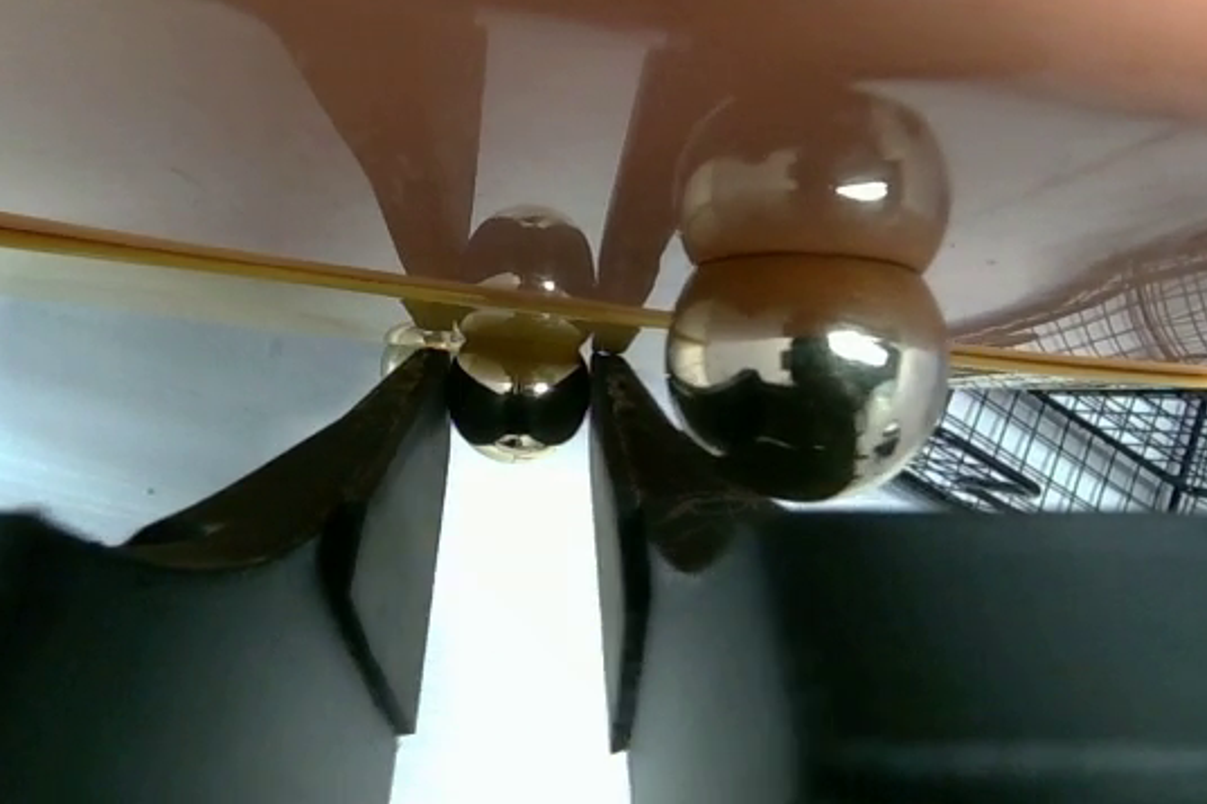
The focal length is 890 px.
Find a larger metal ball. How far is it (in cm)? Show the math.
Location: (805, 356)
Opposite edges: (669, 378), (946, 378)
Apparent span = 946 - 669 = 277 px
Real span ≈ 2.9 cm
Depth = focal length · real span / apparent span = 890 · 2.9 / 277 = 9.3 cm
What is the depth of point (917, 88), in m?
0.067
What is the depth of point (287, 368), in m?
0.261
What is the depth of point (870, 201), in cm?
8.6
